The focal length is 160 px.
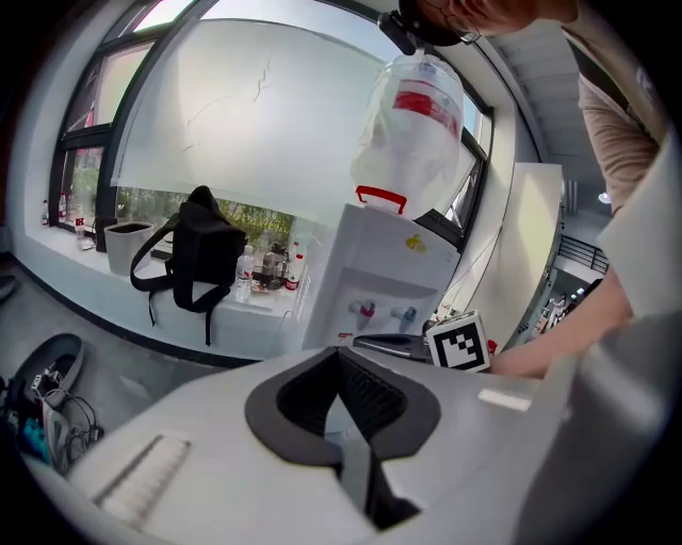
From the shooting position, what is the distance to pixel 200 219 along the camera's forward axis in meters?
0.452

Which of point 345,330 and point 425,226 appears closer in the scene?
point 345,330

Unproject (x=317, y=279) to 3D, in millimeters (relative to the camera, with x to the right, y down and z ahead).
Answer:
(-39, 15, 277)

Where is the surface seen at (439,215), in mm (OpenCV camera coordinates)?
(725, -404, 1023)

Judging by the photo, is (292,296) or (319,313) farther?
(292,296)

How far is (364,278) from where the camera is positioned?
273mm

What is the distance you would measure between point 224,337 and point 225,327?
6.1cm

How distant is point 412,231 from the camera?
0.828ft

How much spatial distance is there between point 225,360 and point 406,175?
962 millimetres

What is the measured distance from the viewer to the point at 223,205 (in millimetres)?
699

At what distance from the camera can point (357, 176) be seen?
0.324 m

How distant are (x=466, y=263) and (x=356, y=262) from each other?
1.388 metres

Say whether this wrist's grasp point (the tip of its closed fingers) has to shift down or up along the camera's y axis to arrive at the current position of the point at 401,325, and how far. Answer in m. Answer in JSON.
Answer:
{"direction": "down", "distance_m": 0.064}

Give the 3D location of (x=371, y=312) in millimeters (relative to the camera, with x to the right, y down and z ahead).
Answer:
(56, 73, 274)

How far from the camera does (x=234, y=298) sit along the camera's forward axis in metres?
0.609

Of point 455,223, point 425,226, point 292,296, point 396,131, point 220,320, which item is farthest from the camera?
point 455,223

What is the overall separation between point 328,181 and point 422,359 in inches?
34.87

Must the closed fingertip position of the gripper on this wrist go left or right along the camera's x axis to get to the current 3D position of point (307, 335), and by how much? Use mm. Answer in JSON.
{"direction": "left", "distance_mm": 68}

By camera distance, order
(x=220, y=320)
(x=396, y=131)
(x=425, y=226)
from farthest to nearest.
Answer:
(x=425, y=226) → (x=220, y=320) → (x=396, y=131)

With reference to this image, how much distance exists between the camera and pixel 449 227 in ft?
3.608

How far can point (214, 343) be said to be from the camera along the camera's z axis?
56.8 centimetres

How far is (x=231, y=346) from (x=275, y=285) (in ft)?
1.154

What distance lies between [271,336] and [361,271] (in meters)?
0.577

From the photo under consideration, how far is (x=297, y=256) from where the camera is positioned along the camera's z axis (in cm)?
76.4

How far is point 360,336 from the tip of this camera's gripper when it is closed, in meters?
0.164

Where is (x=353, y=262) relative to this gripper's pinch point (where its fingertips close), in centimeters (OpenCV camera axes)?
(1.4, -6.7, 14.3)
